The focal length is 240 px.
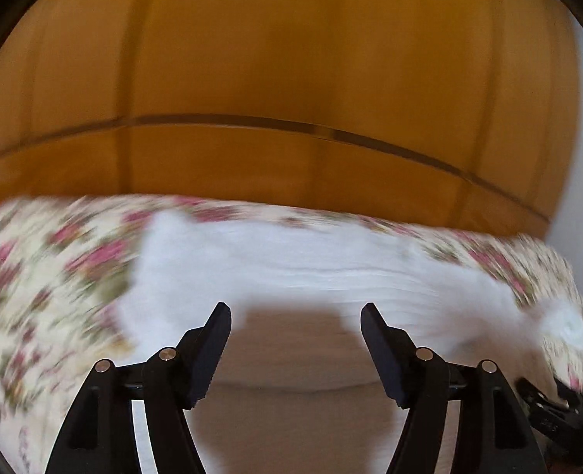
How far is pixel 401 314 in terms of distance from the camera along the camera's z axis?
0.684ft

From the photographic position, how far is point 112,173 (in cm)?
41.3

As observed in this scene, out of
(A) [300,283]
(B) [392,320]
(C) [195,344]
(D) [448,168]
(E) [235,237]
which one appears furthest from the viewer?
(D) [448,168]

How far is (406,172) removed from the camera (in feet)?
1.564

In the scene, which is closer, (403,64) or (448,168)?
(403,64)

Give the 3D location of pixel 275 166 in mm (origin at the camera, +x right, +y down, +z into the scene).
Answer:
(-32, -138, 456)

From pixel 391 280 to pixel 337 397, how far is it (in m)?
0.146

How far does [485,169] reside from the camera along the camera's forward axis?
1.555 ft

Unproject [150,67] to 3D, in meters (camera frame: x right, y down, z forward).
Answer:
(-0.273, -0.332, 0.315)

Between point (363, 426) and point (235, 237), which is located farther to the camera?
point (235, 237)

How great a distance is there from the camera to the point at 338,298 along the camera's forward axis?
227mm

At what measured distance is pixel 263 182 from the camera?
18.54 inches

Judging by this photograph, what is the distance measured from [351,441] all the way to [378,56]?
0.554 metres

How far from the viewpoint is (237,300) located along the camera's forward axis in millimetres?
205

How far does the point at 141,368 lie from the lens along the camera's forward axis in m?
0.065

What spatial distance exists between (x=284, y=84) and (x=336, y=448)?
495 mm

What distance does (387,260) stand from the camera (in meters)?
0.270

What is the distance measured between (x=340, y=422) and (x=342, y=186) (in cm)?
43.6

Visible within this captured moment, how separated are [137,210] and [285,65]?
0.352 meters

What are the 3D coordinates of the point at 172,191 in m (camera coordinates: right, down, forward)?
(-0.254, -0.098, 0.460)

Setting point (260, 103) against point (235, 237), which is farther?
point (260, 103)

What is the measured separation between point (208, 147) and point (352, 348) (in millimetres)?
419

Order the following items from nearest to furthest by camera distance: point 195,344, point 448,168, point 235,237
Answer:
point 195,344 < point 235,237 < point 448,168
